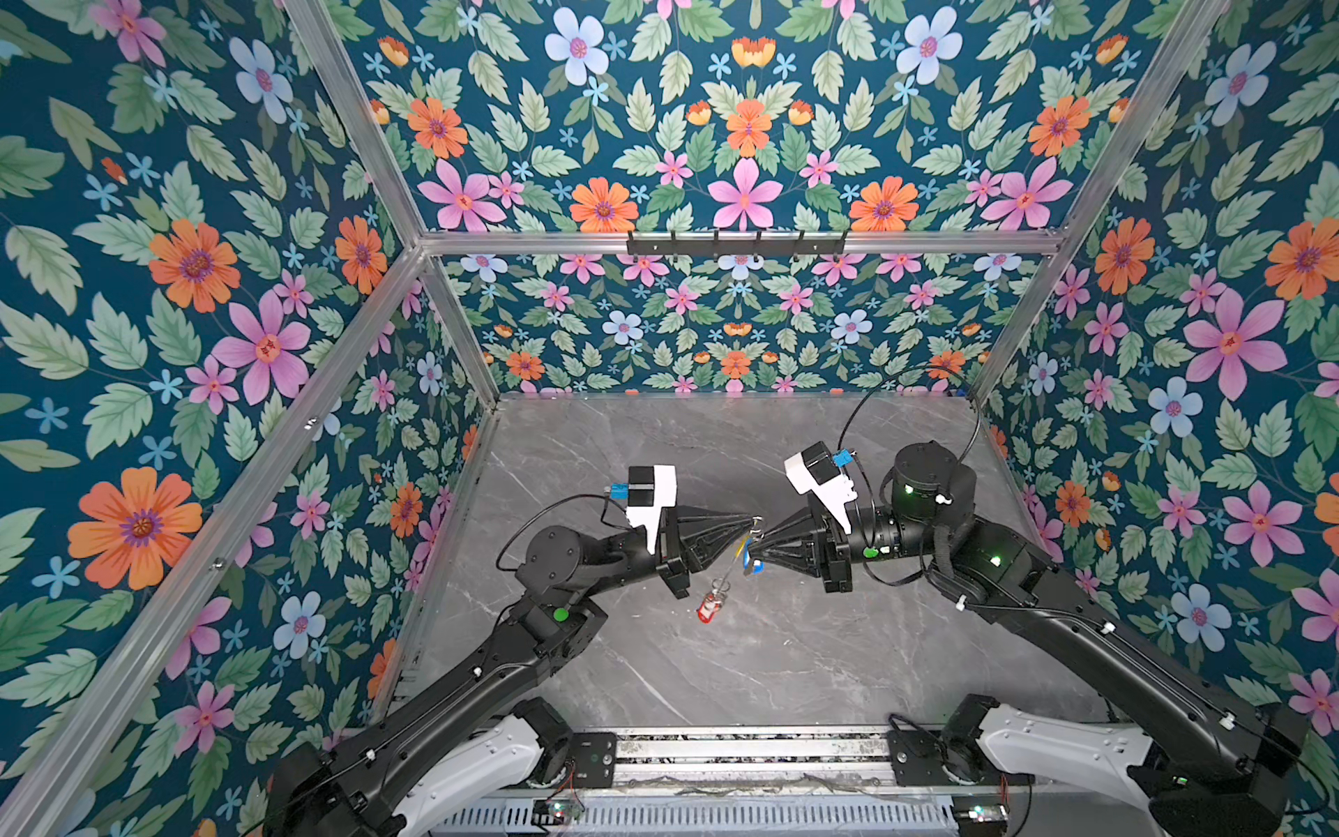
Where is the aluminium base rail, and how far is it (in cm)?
(648, 762), 76.7 cm
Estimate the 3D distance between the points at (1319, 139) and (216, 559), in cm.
129.8
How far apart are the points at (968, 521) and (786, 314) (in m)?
0.70
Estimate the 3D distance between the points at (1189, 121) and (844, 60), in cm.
49.7
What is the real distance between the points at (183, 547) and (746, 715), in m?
0.74
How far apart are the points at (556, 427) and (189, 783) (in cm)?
77.7
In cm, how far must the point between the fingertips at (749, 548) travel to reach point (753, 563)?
2.2
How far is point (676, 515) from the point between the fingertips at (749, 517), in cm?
7.8
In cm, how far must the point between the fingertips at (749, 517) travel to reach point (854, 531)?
10.9
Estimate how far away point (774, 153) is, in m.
0.84
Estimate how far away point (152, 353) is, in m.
0.52
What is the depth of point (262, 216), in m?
0.65
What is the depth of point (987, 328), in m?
1.13
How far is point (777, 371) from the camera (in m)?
1.22
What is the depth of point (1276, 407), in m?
0.62
